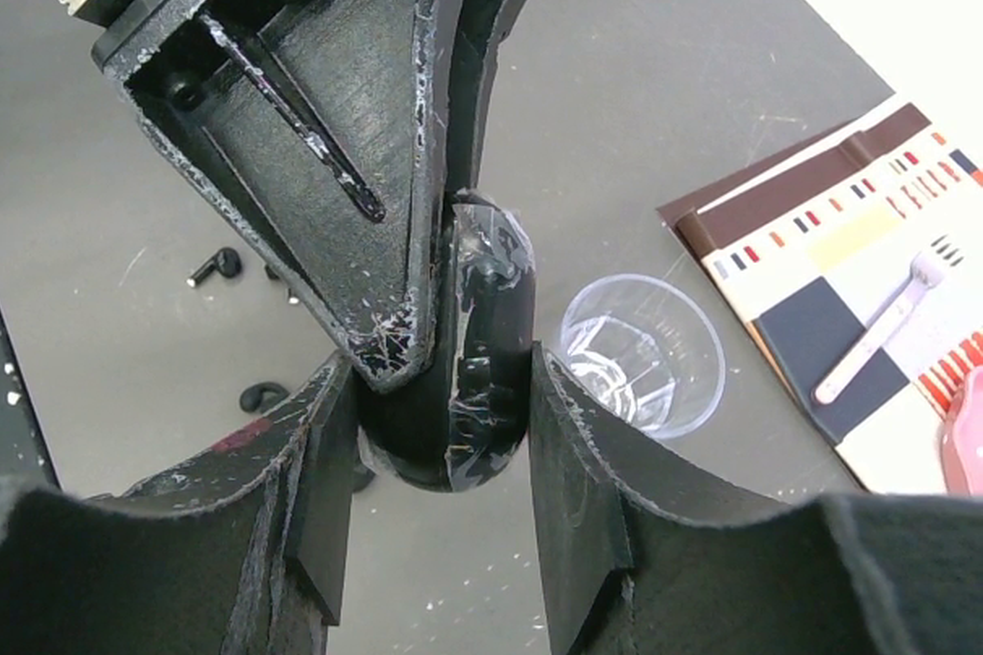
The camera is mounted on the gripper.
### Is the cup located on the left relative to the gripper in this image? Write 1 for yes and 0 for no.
0

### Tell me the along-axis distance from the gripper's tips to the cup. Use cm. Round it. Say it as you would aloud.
twelve centimetres

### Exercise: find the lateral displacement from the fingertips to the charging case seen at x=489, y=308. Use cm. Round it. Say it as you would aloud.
one centimetre to the right

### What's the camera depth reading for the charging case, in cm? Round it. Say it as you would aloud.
thirteen centimetres

